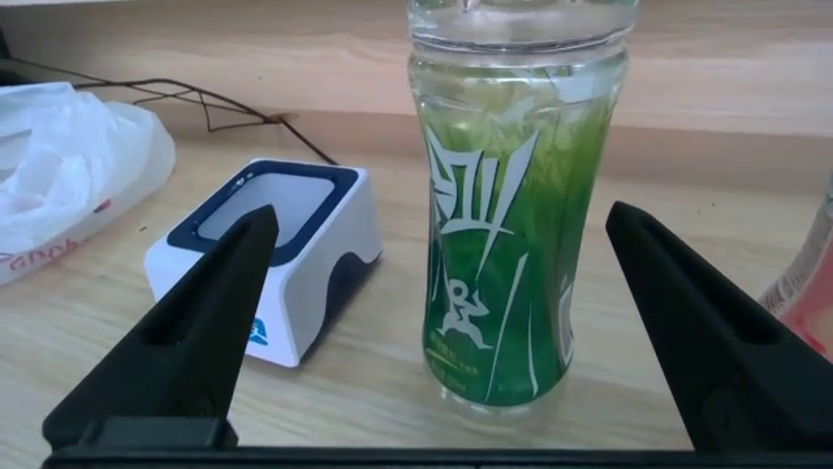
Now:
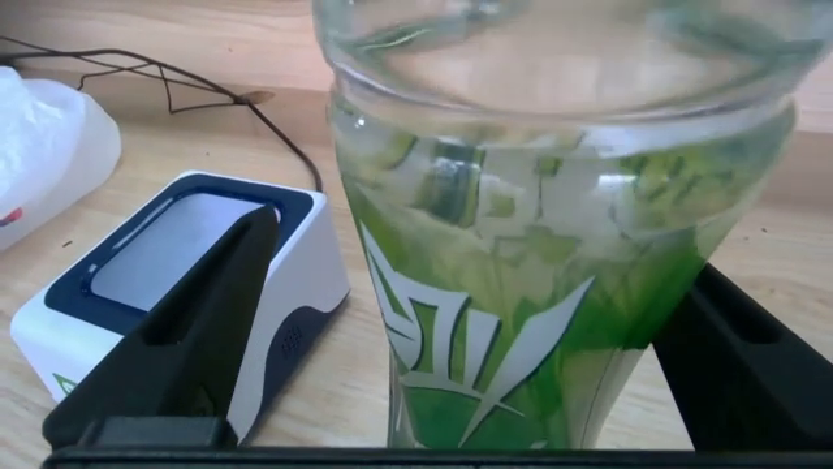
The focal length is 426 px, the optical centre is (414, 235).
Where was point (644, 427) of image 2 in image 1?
[614, 333]
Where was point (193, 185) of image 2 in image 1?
[262, 168]
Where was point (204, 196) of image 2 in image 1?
[272, 175]
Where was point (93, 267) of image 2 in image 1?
[196, 222]
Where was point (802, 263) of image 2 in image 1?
[738, 224]
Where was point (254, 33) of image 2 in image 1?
[282, 63]
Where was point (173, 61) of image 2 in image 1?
[211, 88]
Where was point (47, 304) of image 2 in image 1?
[170, 244]
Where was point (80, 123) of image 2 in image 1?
[150, 133]
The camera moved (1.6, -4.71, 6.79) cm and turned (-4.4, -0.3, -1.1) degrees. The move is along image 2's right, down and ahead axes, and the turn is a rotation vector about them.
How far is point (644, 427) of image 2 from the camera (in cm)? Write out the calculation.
Match in image 1: (614, 333)
Lens distortion: small
Without the rotation = (614, 333) rotated by (4.4, 0.3, 1.1) degrees = (612, 303)
Shift in y = 303 - 427 = -124 px
Pixels from centre = 303 - 235 = 68 px
Depth = (focal length * move down - pixels from centre * move ahead) / shift = (426 * (-4.71) - 68 * 6.79) / (-124) = (-2006.46 - 461.72) / (-124) = -2468.18 / (-124) = 19.9 cm
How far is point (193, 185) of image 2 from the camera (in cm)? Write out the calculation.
Match in image 1: (262, 168)
Lens distortion: small
Without the rotation = (262, 168) rotated by (4.4, 0.3, 1.1) degrees = (264, 131)
Shift in x = 264 - 193 = 71 px
Pixels from centre = 264 - 414 = -150 px
Depth = (focal length * move right - pixels from centre * move ahead) / shift = (426 * 1.6 - (-150) * 6.79) / 71 = (681.6 - (-1018.5)) / 71 = 1700.1 / 71 = 23.9 cm
